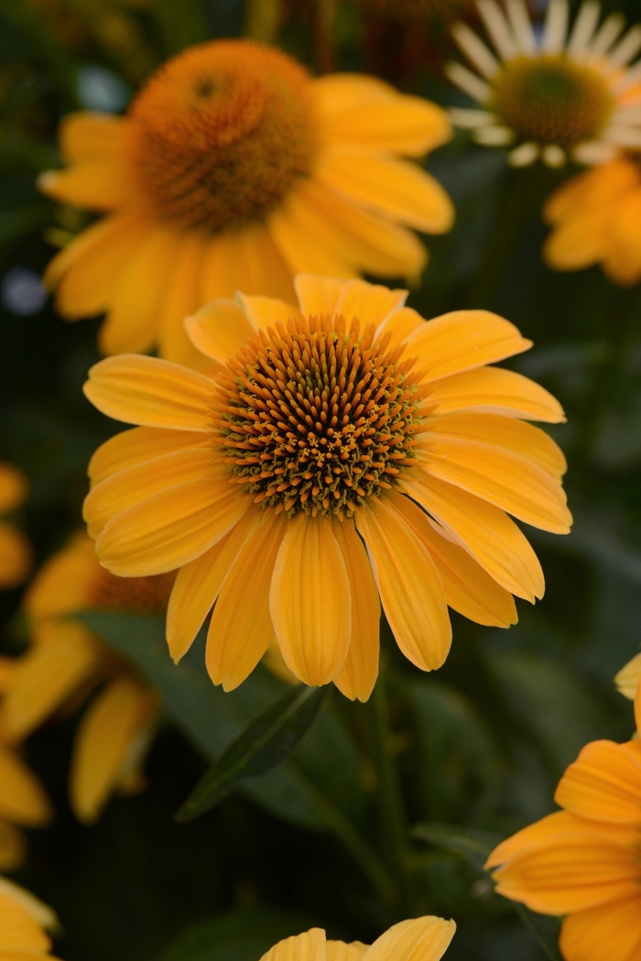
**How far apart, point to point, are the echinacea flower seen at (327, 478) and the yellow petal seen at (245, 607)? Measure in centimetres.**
approx. 2.6 centimetres

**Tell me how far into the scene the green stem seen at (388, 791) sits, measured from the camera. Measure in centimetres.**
approx. 26.7 centimetres

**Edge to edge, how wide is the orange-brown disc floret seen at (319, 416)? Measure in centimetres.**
approx. 3.7 centimetres

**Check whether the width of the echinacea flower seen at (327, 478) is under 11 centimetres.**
yes

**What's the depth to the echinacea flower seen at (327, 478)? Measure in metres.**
approx. 0.239 metres

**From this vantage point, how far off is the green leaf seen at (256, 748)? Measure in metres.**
approx. 0.237 metres

